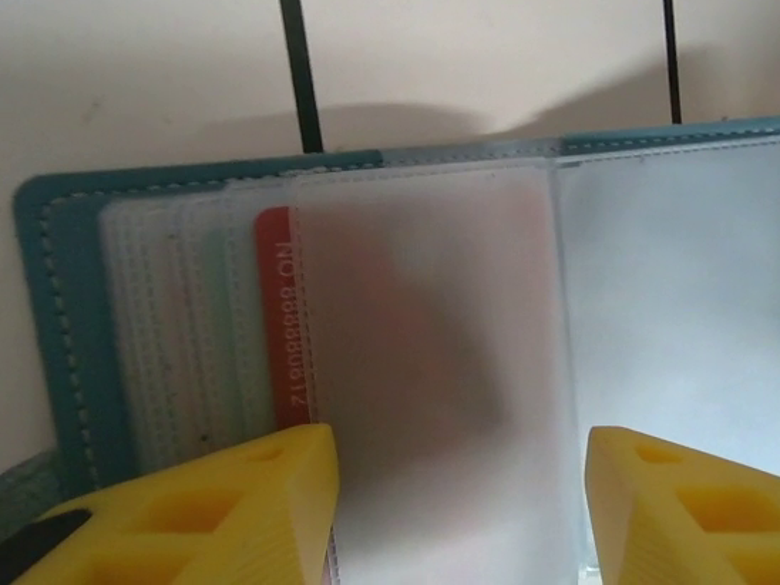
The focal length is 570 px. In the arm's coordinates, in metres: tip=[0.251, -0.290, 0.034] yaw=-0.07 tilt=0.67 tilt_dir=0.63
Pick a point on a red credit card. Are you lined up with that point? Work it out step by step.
Red credit card: at (278, 315)
Where the gripper would land, going straight down: (433, 433)
Error right in the picture: about -0.026 m
Error up in the picture: about 0.023 m
Picture right, in the arm's axes = (cos(yaw), sin(yaw)) = (cos(-0.07), sin(-0.07)) = (0.998, -0.070)
Picture up, in the arm's axes = (-sin(yaw), cos(yaw)) = (0.070, 0.998)
Move = error right * picture right + error up * picture up = -0.026 * (0.998, -0.070) + 0.023 * (0.070, 0.998) = (-0.024, 0.025) m
New position = tip + move = (0.251, -0.290) + (-0.024, 0.025) = (0.227, -0.265) m
Distance to move = sqrt((-0.024)^2 + 0.025^2) = 0.035 m
Lined up (within 0.02 m)? 0.035 >= 0.02, so no
